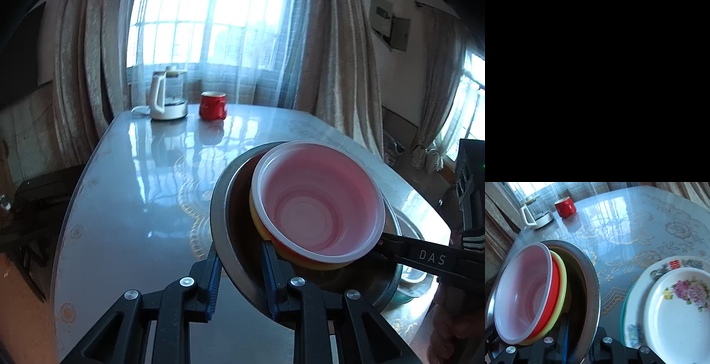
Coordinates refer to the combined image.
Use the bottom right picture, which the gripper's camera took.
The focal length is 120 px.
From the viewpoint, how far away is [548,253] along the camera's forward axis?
4.39 inches

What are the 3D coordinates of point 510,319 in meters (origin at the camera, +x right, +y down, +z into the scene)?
(-0.109, 0.059, 0.121)

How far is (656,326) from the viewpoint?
13.3 centimetres

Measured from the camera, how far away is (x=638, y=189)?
2.092 feet

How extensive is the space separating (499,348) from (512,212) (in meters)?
1.060

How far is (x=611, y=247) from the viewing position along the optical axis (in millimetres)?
299

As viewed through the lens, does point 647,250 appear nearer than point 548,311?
No

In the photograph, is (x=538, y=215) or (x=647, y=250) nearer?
(x=647, y=250)

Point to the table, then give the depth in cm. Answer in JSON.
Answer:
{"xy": [650, 223], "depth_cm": 33.2}

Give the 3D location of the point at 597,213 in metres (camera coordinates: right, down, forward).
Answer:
(0.007, -0.246, 0.471)

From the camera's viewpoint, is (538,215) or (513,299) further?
(538,215)

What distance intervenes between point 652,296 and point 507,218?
1107mm

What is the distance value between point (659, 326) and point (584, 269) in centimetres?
12.2

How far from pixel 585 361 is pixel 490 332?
140 millimetres

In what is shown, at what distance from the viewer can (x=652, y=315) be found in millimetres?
138

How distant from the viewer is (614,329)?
170 millimetres

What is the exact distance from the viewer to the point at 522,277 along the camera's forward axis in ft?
0.497

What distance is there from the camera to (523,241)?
1.753 ft
